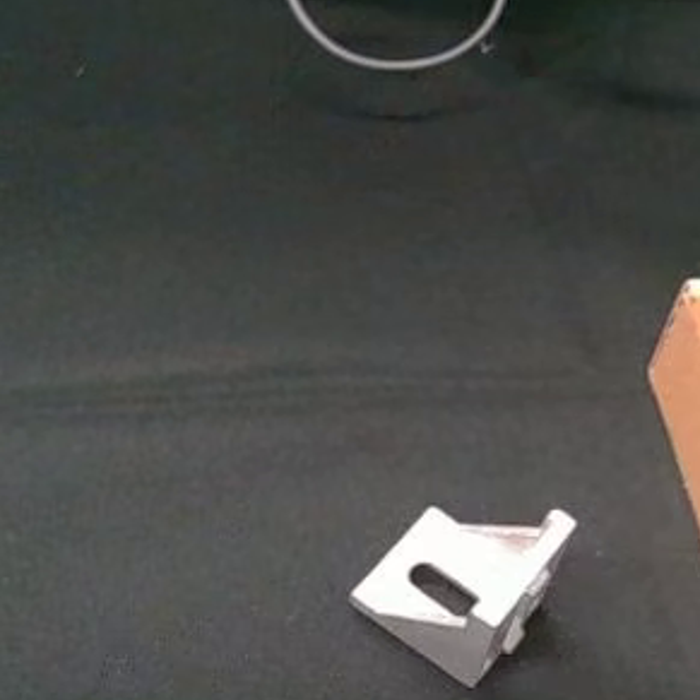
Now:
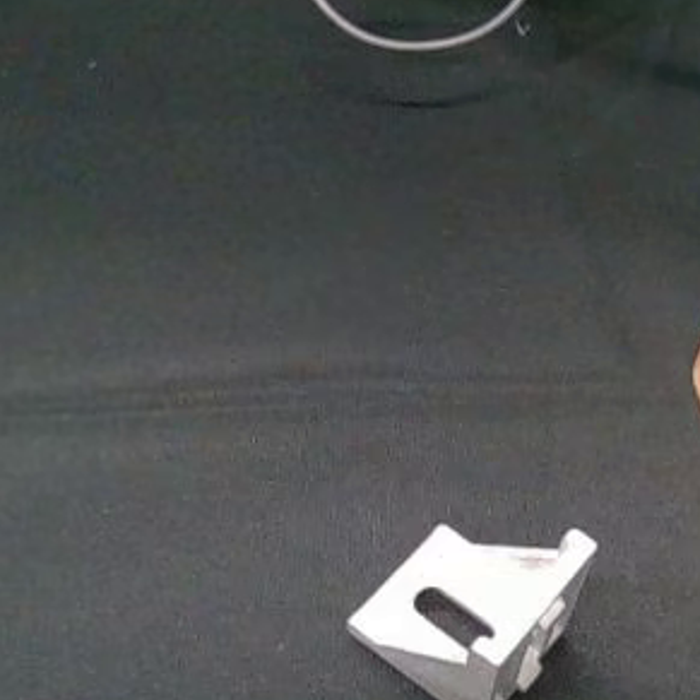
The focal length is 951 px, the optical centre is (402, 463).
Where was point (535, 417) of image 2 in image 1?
[510, 410]
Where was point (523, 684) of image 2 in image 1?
[508, 647]
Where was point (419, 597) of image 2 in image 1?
[414, 572]
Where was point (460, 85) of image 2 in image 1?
[431, 99]
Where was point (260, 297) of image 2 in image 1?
[254, 298]
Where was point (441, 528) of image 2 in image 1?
[431, 509]
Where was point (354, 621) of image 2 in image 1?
[356, 594]
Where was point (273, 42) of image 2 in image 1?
[253, 53]
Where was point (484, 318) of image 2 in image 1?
[461, 319]
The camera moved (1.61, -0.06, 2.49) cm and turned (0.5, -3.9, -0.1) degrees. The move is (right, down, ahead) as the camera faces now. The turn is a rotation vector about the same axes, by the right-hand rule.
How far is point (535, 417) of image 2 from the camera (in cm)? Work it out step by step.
In image 1: (510, 410)
Lens distortion: small
Without the rotation = (510, 410) rotated by (-0.5, 3.9, 0.1) degrees = (576, 418)
Parallax in x = 576 - 535 = 41 px
Pixels from centre = 576 - 402 = 174 px
Depth = (focal length · move right - pixels from centre · move ahead) / parallax = (951 · 1.61 - 174 · 2.49) / 41 = (1531.11 - 433.26) / 41 = 1097.85 / 41 = 26.8 cm
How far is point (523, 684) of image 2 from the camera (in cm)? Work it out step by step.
In image 1: (508, 647)
Lens distortion: small
Without the rotation = (508, 647) rotated by (-0.5, 3.9, 0.1) degrees = (574, 658)
Parallax in x = 574 - 523 = 51 px
Pixels from centre = 574 - 402 = 172 px
Depth = (focal length · move right - pixels from centre · move ahead) / parallax = (951 · 1.61 - 172 · 2.49) / 51 = (1531.11 - 428.28) / 51 = 1102.83 / 51 = 21.6 cm
